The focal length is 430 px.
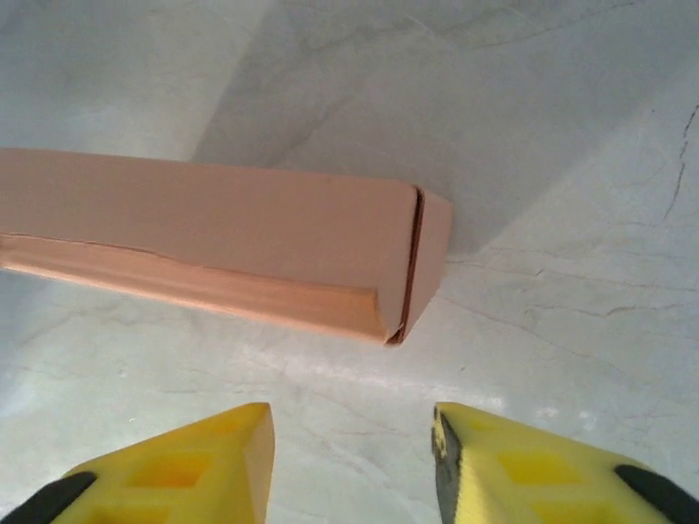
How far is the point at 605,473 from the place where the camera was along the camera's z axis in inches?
2.41

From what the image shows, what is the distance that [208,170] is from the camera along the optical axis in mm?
121

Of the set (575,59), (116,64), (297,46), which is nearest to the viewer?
(575,59)

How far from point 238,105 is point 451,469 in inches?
8.09

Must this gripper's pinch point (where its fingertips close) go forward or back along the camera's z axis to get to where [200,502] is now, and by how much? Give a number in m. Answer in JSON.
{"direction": "back", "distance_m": 0.036}

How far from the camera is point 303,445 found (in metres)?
0.255

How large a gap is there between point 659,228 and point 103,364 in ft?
1.078

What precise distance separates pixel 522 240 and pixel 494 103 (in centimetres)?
6.3

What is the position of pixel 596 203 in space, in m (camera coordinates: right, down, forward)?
(0.110, -0.026, 0.186)

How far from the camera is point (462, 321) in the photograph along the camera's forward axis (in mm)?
213

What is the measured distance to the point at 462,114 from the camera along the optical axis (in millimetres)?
195

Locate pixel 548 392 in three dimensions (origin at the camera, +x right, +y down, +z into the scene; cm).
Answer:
(9.9, 6.3, 20.7)

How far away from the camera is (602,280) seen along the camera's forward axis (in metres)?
0.191

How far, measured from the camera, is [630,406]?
19.7 cm

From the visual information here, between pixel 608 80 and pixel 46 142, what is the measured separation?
12.28 inches

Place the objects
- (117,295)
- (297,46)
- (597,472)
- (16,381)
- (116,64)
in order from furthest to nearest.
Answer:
1. (16,381)
2. (117,295)
3. (116,64)
4. (297,46)
5. (597,472)

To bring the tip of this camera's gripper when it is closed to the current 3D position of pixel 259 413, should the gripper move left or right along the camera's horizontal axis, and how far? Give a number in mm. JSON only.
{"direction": "left", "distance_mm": 18}

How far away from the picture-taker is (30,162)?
13.9cm

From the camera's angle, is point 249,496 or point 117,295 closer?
point 249,496

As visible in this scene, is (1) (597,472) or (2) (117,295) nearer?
(1) (597,472)

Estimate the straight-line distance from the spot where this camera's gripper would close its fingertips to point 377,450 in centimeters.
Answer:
16.5

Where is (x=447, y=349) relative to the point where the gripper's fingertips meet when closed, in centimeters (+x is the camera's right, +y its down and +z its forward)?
(5.1, 0.9, 12.5)

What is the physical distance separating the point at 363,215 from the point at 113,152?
0.711 ft

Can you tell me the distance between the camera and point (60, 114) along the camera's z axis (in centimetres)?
26.1

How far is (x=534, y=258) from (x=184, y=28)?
0.214m

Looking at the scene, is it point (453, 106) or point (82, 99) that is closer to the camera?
point (453, 106)

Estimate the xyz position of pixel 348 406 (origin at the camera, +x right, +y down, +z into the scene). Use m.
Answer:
(0.003, 0.080, 0.241)
